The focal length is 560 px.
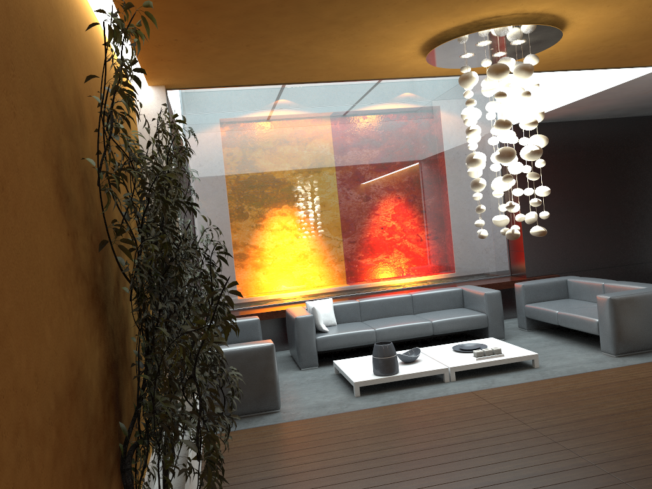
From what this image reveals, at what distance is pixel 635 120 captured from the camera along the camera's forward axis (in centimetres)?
919

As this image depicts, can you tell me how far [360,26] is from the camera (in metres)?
3.74

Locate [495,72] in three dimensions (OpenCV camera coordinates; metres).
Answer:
(1.20, -1.22, 4.00)

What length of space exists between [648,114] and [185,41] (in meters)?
8.26

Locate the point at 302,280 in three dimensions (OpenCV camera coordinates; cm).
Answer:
(-36, 55, 862)

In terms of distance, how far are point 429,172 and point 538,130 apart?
1.81 m

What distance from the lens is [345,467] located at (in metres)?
3.95

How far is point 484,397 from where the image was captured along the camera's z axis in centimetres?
515

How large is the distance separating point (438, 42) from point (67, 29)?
2.76 meters

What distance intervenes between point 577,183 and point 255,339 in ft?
18.7

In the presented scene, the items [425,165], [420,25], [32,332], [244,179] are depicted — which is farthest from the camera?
[425,165]

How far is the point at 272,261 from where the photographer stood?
854 cm

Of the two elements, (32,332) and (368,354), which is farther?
(368,354)

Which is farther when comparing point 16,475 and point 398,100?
point 398,100

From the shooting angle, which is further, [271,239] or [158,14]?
[271,239]

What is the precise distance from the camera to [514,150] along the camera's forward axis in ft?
13.2

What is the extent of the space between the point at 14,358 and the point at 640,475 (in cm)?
354

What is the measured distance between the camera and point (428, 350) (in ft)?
21.7

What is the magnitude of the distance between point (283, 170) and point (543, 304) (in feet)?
13.6

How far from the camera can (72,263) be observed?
2.07 m

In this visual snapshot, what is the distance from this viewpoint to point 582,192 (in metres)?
9.02

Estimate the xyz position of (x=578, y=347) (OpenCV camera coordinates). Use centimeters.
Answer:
(296, 121, 663)

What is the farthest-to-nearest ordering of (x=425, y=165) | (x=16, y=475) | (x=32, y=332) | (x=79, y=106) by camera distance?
(x=425, y=165)
(x=79, y=106)
(x=32, y=332)
(x=16, y=475)
